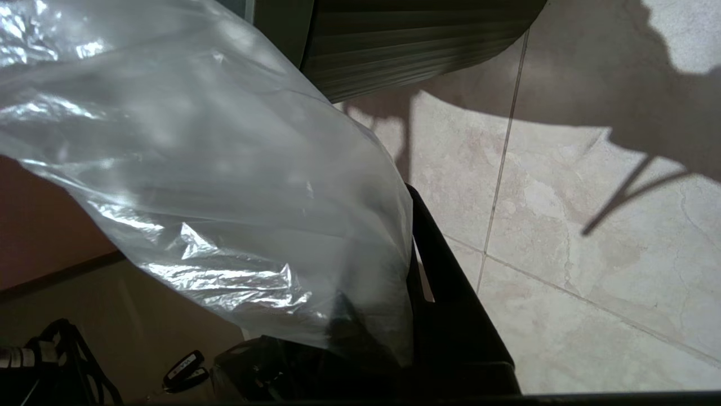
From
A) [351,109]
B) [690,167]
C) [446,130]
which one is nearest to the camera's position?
[690,167]

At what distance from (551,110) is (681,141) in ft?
0.308

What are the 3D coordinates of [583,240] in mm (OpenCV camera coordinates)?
(207, 33, 333)

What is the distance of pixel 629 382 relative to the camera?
1.128ft

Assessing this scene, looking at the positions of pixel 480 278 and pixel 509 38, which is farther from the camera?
pixel 480 278

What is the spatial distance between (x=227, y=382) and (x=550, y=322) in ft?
1.300

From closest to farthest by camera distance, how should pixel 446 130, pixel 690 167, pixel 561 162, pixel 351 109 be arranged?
pixel 690 167 < pixel 561 162 < pixel 446 130 < pixel 351 109

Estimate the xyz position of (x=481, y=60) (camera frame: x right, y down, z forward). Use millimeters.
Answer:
(109, -128, 323)

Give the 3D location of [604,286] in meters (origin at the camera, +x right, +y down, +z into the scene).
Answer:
(0.226, 0.075, 0.333)

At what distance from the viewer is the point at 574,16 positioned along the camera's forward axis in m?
0.284

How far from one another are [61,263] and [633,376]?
2.874 feet

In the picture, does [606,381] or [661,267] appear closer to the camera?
[661,267]

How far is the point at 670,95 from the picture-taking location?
0.257 meters

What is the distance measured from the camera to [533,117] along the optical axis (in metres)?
0.331

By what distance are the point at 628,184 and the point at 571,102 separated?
8.1 centimetres

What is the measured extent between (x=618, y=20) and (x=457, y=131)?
6.45 inches

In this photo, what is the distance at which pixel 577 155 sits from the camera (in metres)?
0.314

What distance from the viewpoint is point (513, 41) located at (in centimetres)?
31.4

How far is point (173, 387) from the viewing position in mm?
500

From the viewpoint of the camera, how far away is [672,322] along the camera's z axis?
30.2cm

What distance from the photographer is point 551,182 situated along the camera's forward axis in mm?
337

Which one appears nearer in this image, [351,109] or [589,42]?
[589,42]

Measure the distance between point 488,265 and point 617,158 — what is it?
17.8cm
